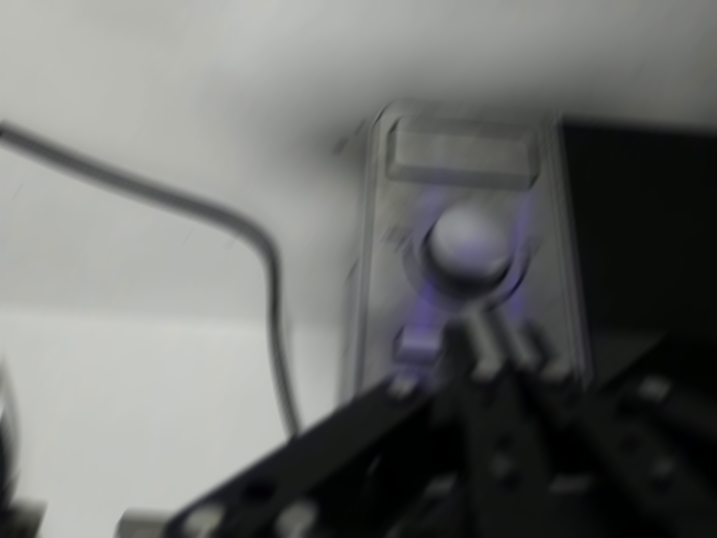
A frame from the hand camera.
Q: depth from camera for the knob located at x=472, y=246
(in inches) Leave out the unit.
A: 8.1
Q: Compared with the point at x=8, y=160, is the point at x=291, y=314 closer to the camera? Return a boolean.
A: False
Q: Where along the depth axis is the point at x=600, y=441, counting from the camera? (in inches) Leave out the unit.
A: 3.9
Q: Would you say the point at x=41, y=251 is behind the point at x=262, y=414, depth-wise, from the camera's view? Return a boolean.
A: False
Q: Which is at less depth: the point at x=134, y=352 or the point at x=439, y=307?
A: point at x=439, y=307
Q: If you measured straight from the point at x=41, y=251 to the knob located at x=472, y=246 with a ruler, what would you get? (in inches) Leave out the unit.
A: 13.6
